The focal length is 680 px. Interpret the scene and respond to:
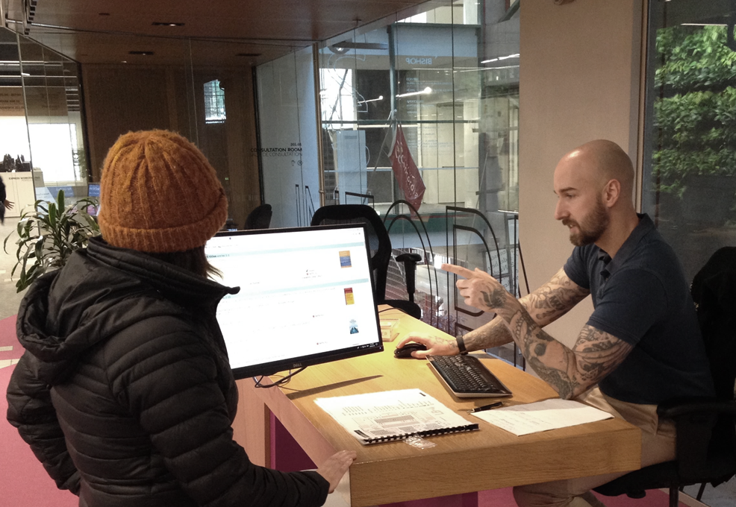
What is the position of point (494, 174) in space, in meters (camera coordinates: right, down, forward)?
(0.84, -0.52, 4.46)

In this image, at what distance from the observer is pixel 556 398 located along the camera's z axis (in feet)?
6.11

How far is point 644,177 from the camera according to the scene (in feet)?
10.2

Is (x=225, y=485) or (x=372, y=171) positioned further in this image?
(x=372, y=171)

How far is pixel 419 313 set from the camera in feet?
13.3

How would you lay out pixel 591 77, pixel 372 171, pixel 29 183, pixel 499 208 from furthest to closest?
pixel 29 183, pixel 372 171, pixel 499 208, pixel 591 77

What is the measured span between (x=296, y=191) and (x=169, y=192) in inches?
247

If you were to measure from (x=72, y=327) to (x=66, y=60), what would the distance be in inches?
255

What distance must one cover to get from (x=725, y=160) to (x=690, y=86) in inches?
14.9

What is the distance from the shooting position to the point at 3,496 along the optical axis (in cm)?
313

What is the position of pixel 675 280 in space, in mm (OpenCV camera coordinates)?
(868, 77, 1908)

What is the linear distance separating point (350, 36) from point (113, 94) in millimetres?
2556

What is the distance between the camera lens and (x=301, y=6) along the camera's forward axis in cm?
510

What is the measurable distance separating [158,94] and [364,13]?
266cm

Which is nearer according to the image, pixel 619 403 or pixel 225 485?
pixel 225 485

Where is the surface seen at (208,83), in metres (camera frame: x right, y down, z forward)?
(-1.70, -1.81, 7.18)

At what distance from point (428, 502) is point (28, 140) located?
490 centimetres

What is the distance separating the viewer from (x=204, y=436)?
113 cm

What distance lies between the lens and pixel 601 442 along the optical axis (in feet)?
5.26

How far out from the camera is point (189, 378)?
1.12 meters

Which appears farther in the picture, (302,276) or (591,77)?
(591,77)

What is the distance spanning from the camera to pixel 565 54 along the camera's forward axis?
133 inches

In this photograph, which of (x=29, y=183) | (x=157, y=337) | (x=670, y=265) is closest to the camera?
(x=157, y=337)
